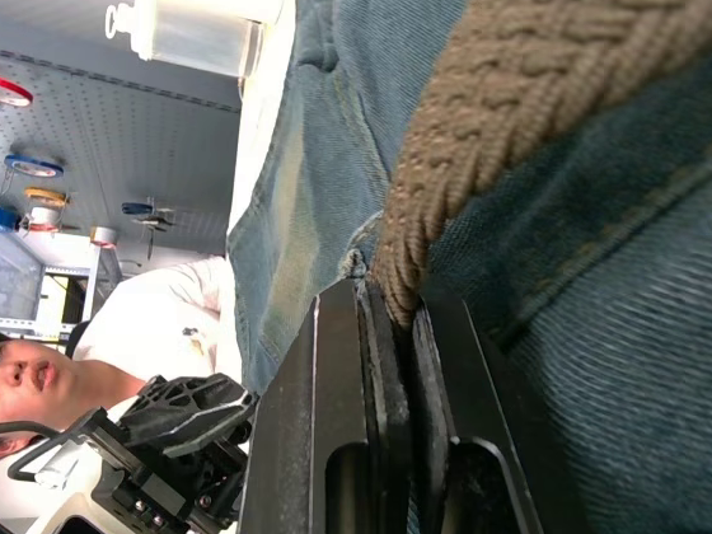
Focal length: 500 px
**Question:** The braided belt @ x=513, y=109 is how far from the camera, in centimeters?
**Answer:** Approximately 6.2 cm.

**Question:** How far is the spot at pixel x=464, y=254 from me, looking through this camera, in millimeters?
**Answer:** Approximately 102 mm.

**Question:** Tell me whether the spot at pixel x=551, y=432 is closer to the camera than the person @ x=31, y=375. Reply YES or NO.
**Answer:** YES.

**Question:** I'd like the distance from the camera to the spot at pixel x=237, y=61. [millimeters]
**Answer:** Approximately 595 mm.

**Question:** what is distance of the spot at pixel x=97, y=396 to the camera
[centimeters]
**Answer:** Approximately 86.6 cm.

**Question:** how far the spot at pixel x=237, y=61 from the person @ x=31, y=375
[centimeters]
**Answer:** Approximately 63.4 cm.

